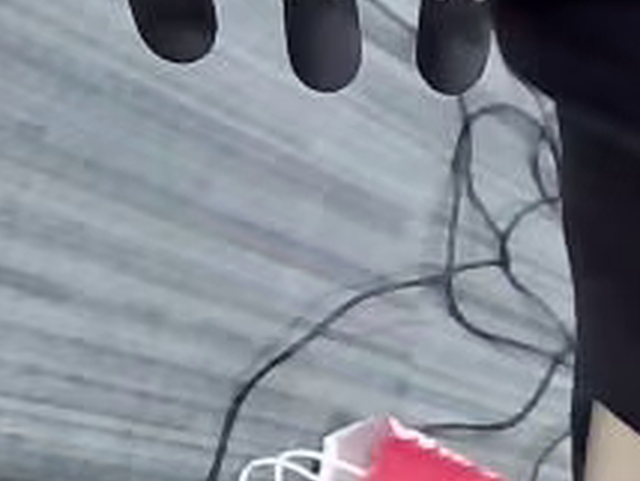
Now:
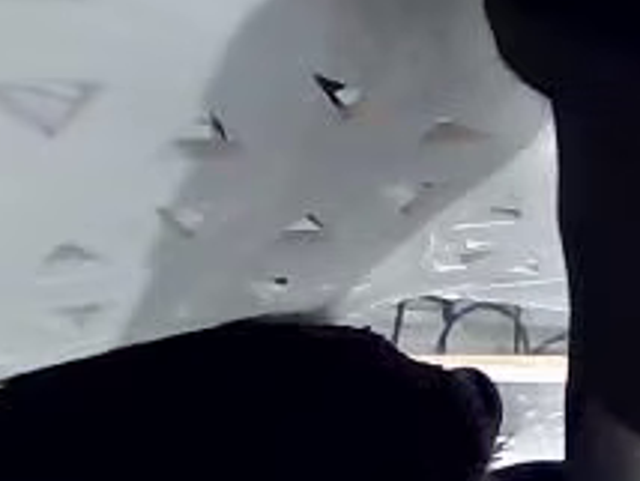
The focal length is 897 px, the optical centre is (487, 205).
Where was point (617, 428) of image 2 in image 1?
on the gripper
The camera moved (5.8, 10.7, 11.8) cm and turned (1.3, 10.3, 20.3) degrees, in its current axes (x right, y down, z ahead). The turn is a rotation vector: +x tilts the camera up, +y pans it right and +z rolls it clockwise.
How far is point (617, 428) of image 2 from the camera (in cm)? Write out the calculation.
Same point in image 1: it moves with the camera, so can't triangulate
Estimated depth ≈ 7.8 cm
